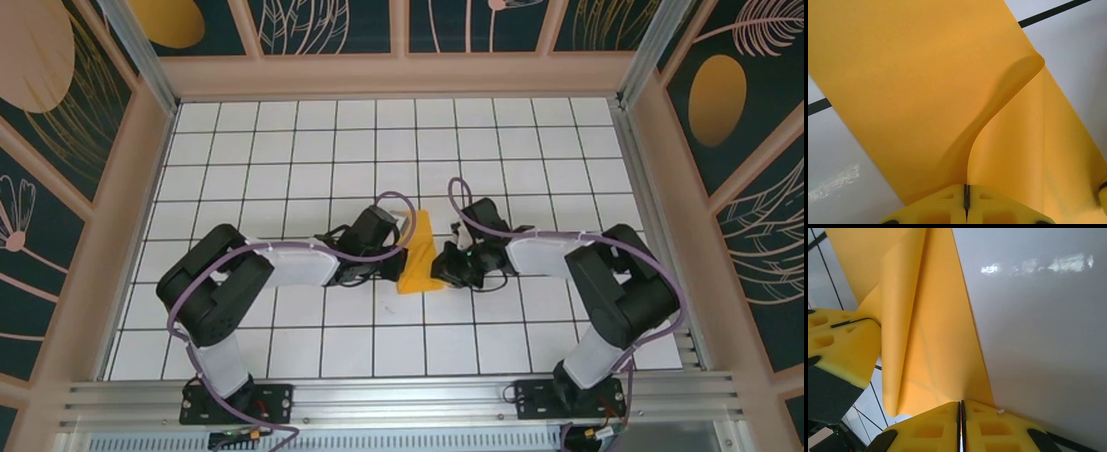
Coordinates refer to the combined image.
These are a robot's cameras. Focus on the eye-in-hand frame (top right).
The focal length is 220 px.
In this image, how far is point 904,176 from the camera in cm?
9.1

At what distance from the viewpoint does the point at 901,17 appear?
0.327 ft

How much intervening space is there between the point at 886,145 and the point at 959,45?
0.056m

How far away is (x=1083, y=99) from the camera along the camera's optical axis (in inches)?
4.80

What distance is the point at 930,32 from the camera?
10.2 centimetres

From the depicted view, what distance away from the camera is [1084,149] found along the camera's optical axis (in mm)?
118

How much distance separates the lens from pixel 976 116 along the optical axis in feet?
0.338

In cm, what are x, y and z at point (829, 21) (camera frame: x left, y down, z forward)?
(5.2, -3.7, 9.1)

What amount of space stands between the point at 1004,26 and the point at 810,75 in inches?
3.56

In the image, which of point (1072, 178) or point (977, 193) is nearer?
point (977, 193)

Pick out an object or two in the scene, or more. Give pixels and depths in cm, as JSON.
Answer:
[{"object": "paper", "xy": [926, 75], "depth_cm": 9.9}]

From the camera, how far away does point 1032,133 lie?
0.105 m

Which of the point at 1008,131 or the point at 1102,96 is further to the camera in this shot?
the point at 1102,96

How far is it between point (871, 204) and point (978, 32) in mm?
90

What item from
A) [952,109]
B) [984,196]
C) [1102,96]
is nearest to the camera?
[984,196]

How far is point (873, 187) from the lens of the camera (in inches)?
3.44

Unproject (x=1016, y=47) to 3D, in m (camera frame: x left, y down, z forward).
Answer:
(-0.031, -0.033, 0.114)
